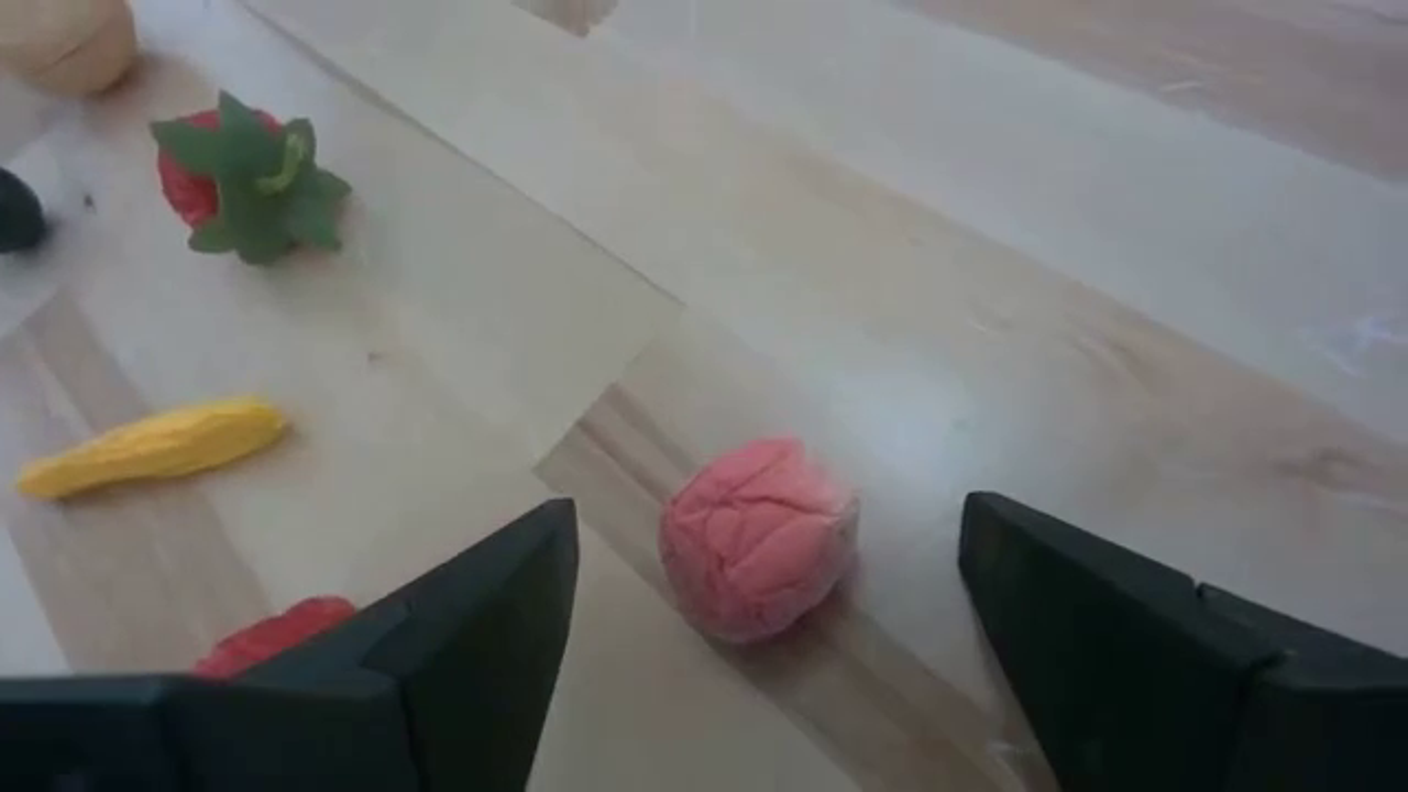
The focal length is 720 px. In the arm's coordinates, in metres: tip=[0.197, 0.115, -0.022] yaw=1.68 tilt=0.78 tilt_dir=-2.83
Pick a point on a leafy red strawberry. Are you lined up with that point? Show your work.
Leafy red strawberry: pixel (243, 179)
Spot straight below the gripper: (776, 522)
Error right in the image: about -0.113 m
Error up in the image: about 0.078 m
Image right, in the arm's axes = (cos(yaw), sin(yaw)) = (cos(1.68), sin(1.68)) = (-0.109, 0.994)
Image up, in the arm's axes = (-sin(yaw), cos(yaw)) = (-0.994, -0.109)
Move = error right * image right + error up * image up = -0.113 * (-0.109, 0.994) + 0.078 * (-0.994, -0.109) = (-0.065, -0.121) m
Target = tip + move = (0.197, 0.115) + (-0.065, -0.121) = (0.132, -0.006) m
Distance to move = sqrt((-0.065)^2 + (-0.121)^2) = 0.137 m
Lined up (within 0.02 m)? 0.137 >= 0.02, so no
